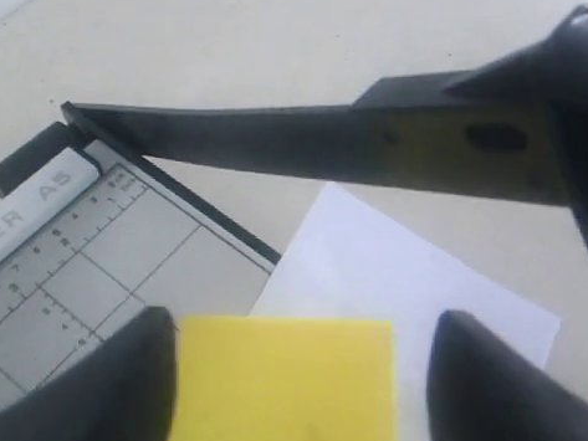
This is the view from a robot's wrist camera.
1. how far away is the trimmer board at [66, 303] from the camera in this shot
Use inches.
9.7 in
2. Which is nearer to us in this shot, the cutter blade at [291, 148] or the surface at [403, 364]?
The cutter blade at [291, 148]
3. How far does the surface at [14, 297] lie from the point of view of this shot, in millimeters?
247 mm
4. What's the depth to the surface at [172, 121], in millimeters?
223 mm
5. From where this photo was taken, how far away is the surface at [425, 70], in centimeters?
34.7 cm
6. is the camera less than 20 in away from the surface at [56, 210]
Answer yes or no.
Yes
